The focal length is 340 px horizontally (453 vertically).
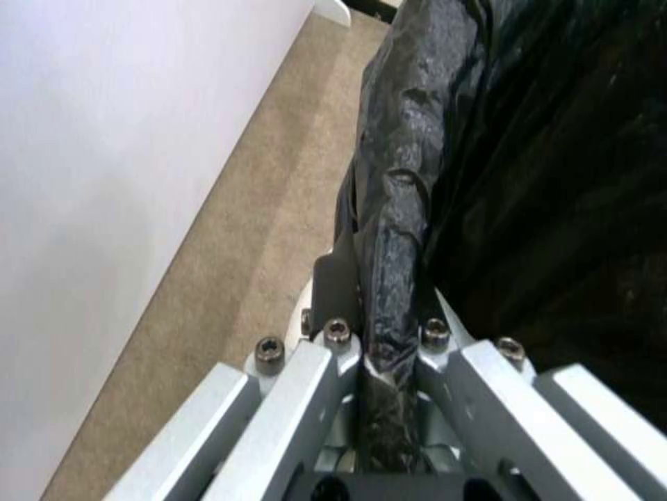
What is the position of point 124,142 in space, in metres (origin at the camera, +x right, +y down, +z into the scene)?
(-0.234, -0.089, 0.379)

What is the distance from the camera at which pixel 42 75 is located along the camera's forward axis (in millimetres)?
265

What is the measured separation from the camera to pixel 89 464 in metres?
0.440

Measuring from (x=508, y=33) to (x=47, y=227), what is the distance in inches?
14.79

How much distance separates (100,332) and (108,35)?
27.6 cm

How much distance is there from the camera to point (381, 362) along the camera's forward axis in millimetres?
93

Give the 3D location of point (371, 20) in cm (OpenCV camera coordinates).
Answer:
(13.5, -60.0, 118.6)

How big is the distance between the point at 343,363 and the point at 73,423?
508 millimetres

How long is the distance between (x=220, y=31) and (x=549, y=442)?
1.964ft

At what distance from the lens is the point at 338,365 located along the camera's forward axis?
0.300ft

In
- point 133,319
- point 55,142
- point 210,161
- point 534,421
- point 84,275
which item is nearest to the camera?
point 534,421

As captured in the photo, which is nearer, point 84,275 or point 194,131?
point 84,275

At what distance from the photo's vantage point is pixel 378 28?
1.170m

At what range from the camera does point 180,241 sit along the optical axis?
59.6 cm

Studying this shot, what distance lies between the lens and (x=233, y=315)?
576mm

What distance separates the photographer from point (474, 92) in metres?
0.130

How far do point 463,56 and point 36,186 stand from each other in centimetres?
33.8

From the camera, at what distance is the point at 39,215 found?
0.295 m

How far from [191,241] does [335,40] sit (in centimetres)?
71.3

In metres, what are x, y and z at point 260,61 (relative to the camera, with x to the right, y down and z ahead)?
(-0.161, -0.316, 0.761)

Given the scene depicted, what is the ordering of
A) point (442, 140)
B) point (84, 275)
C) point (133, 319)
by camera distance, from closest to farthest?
point (442, 140) < point (84, 275) < point (133, 319)

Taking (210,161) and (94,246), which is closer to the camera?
(94,246)

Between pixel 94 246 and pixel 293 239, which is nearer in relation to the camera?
pixel 94 246
